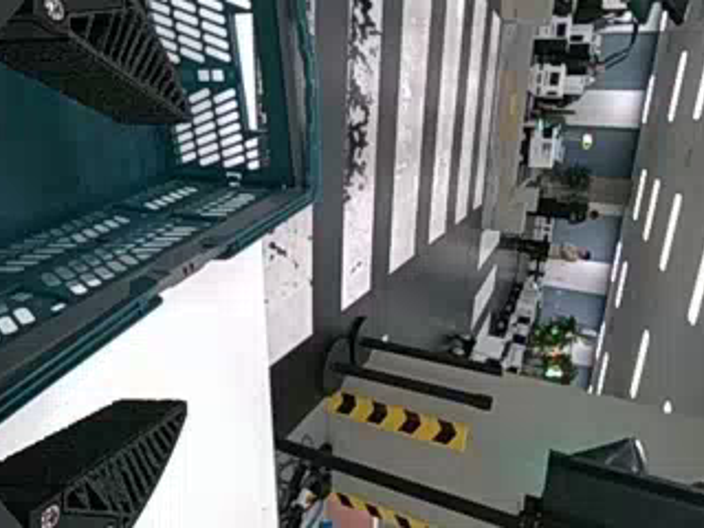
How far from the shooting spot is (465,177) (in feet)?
16.66

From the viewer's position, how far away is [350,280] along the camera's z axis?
278.2 cm

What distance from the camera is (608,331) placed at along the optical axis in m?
11.80

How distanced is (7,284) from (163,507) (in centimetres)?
35.4

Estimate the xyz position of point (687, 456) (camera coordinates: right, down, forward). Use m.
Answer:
(1.669, 0.959, 2.299)

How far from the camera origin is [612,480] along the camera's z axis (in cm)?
150.5

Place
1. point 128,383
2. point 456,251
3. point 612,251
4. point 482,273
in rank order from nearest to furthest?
point 128,383 < point 456,251 < point 482,273 < point 612,251

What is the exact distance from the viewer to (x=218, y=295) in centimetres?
55.5

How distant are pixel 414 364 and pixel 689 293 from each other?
15.314ft

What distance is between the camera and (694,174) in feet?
21.54

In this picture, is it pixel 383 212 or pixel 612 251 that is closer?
pixel 383 212

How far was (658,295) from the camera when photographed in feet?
24.21

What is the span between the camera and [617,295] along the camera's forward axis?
11.78 m

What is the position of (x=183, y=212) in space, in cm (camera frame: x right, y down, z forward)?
(-13.0, -4.0, 37.3)

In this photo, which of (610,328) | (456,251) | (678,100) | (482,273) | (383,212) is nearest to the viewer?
(383,212)

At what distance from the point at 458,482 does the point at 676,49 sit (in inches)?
424.20

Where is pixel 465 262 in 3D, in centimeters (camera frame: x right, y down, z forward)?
(140.9, -1.4, 588.4)

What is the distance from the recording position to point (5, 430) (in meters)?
0.36

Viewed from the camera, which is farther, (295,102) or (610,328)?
(610,328)

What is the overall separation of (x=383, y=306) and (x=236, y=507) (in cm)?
273.8

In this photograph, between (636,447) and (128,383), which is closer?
(128,383)

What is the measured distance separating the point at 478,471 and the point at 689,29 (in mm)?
9814

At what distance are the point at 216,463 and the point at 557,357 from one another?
10.54m
